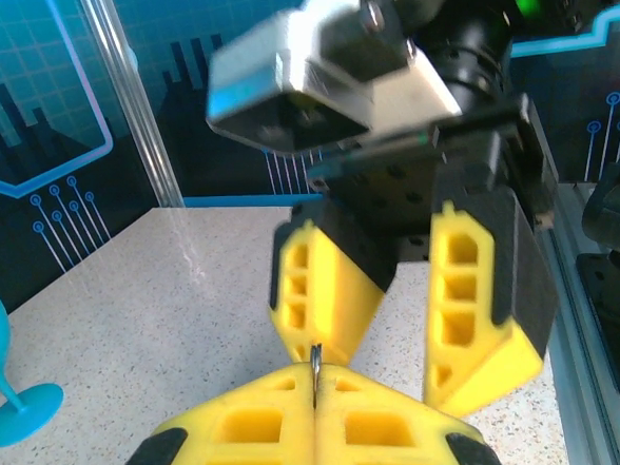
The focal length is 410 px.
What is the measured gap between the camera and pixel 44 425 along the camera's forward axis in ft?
1.319

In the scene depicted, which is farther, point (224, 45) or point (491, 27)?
point (224, 45)

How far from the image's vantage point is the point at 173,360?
45.3cm

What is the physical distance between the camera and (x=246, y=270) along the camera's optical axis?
58.8cm

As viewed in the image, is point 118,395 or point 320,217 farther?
point 118,395

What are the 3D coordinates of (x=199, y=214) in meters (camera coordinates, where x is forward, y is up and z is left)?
(0.791, 0.034, 0.212)

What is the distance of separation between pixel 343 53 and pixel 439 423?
92 mm

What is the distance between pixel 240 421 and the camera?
0.071 metres

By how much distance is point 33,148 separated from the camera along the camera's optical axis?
0.647 metres

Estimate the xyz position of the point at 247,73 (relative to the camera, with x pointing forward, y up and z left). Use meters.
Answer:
(0.119, 0.046, 0.018)

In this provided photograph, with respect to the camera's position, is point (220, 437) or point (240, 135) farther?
point (240, 135)

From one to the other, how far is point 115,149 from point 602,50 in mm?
805

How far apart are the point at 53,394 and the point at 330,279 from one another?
425 millimetres

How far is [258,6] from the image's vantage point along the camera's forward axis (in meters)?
0.658

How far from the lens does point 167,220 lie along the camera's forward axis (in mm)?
794

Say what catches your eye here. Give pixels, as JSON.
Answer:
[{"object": "keyring", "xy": [315, 362]}]

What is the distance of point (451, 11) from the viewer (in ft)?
0.646

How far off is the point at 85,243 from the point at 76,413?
39.9 centimetres
